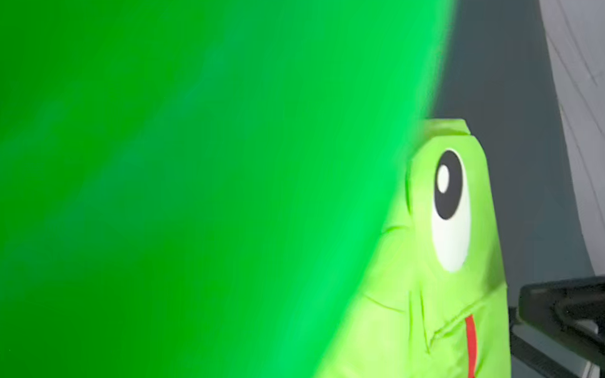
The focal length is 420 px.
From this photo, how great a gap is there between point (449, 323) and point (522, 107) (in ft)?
0.675

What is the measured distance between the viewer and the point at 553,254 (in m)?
0.377

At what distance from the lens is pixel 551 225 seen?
1.234 feet

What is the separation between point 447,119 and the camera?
240 mm

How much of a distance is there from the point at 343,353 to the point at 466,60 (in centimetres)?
19.3

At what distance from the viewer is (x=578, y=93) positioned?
1.485ft

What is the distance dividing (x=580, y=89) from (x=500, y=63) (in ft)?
0.606

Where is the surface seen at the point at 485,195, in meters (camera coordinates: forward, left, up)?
(0.224, -0.085, -0.004)

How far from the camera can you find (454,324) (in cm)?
19.0

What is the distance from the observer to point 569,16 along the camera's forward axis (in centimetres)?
43.2

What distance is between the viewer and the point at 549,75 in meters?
0.396

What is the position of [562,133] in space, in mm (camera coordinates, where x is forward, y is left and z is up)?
(413, -215, 43)

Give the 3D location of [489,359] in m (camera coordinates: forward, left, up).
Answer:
(0.216, -0.085, -0.076)

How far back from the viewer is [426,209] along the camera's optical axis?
18.0 centimetres

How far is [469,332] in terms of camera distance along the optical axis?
0.200 meters
